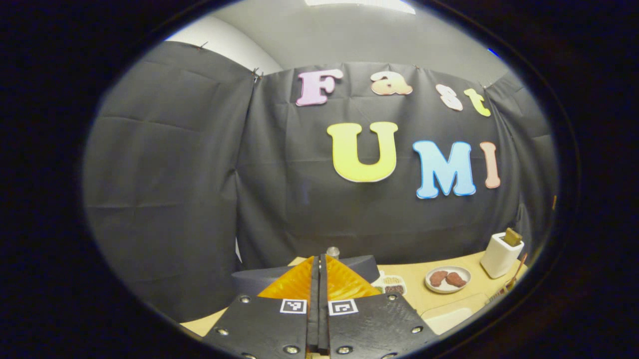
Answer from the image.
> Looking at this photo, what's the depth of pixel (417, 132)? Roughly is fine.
68 cm
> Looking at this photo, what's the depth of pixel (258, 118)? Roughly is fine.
92 cm
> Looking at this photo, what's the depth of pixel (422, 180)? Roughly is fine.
65 cm
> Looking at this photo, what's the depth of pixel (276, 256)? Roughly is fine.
84 cm
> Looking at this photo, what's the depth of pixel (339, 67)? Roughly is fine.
88 cm
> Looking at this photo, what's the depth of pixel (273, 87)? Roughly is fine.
98 cm
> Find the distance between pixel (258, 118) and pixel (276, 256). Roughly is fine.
99 cm
